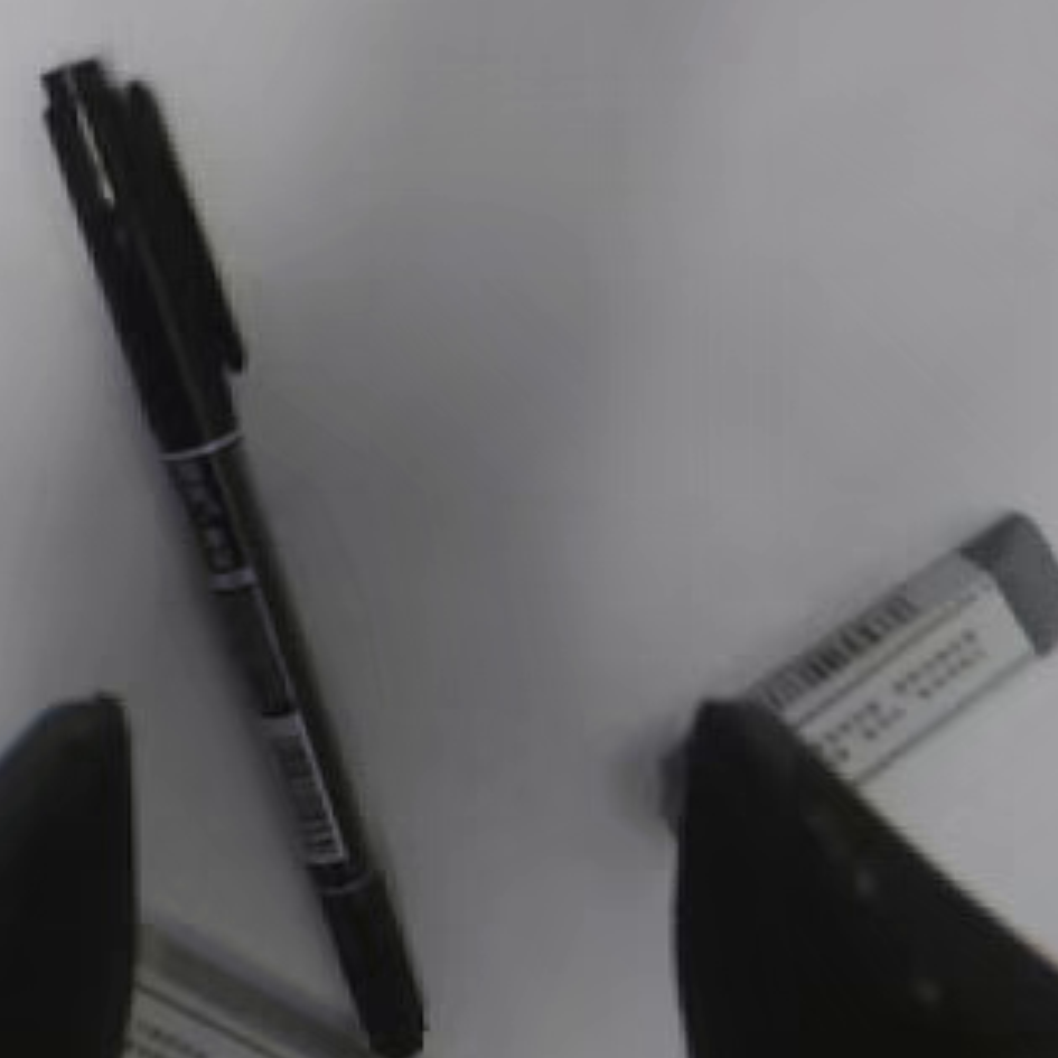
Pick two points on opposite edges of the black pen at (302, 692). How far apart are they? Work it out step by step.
Physical size ~ 13.7 cm
Opposite edges: (84, 64), (422, 1038)
Apparent size = sqrt((422 - 84)**2 + (1038 - 64)**2) = 1031 px
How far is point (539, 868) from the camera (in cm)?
22.9
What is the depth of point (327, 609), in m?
0.217
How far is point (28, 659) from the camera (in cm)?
21.3
